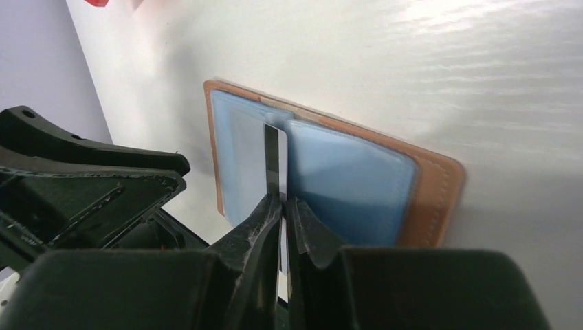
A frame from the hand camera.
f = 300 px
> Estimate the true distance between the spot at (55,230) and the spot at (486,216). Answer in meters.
0.218 meters
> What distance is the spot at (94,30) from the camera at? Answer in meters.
0.430 meters
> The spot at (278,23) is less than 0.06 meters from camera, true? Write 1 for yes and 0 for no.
0
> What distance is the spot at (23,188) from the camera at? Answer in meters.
0.167 meters
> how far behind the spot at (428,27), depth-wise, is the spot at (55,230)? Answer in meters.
0.089 meters
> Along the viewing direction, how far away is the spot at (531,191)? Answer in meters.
0.078 meters
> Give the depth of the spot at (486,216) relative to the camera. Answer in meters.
0.088 meters
